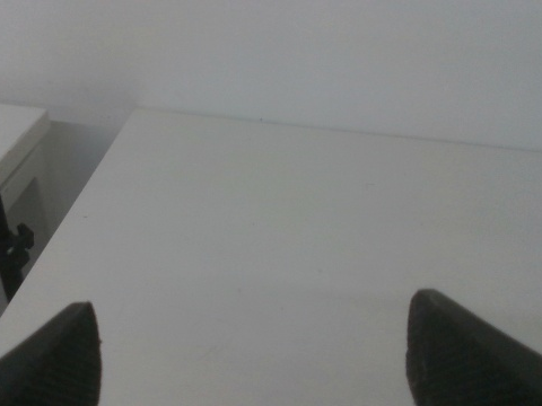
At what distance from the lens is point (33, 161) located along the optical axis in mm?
610

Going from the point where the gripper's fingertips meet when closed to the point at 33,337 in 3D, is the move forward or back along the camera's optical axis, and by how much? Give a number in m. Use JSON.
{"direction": "back", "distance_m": 0.022}

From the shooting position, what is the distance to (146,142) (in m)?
0.593

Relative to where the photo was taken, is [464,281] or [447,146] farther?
[447,146]

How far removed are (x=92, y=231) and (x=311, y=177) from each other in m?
0.237

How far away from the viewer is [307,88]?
629 millimetres

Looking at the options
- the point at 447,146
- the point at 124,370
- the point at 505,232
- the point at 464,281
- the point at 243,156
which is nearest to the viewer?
the point at 124,370

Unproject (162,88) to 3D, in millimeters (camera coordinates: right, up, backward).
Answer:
(-136, 144, -635)

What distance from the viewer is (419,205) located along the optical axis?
1.740 ft

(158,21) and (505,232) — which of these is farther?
(158,21)

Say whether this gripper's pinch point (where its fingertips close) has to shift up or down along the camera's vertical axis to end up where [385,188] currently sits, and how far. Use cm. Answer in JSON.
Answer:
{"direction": "up", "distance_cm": 4.4}

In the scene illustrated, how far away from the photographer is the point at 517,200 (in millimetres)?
555

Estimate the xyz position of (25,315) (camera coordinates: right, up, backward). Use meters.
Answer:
(-0.180, -0.082, -0.368)

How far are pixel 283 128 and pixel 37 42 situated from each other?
317mm

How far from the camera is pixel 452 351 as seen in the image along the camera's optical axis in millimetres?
97

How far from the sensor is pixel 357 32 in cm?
58.9

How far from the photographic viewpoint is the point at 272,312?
0.393 meters

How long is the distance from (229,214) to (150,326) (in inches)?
5.93

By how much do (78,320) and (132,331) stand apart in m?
0.277

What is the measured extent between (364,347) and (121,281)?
0.194 metres

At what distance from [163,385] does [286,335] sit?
0.095 meters

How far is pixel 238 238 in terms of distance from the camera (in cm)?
46.2

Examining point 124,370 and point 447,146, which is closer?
point 124,370

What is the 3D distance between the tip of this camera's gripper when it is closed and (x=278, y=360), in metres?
0.252

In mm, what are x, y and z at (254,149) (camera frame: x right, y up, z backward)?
(-19, 63, -602)

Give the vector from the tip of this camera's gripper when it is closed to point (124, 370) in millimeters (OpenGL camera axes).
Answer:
(-96, -83, -219)

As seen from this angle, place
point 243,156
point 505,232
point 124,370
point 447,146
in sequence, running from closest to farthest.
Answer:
point 124,370 → point 505,232 → point 243,156 → point 447,146
